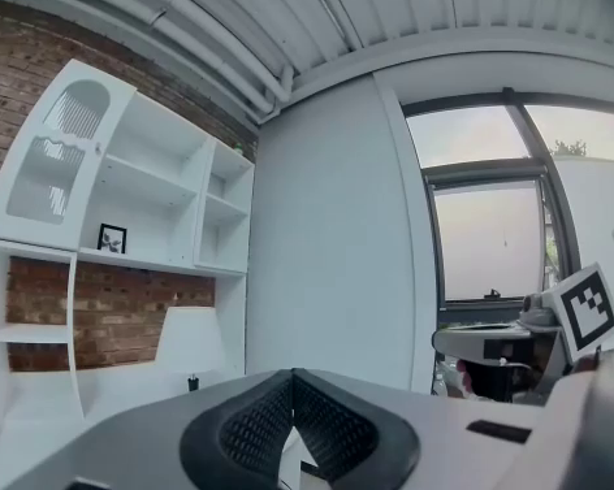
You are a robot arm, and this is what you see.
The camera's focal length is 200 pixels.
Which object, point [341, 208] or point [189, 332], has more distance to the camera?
point [341, 208]

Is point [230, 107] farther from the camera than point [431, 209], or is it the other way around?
point [230, 107]

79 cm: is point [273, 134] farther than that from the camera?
yes

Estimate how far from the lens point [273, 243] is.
around 129 cm

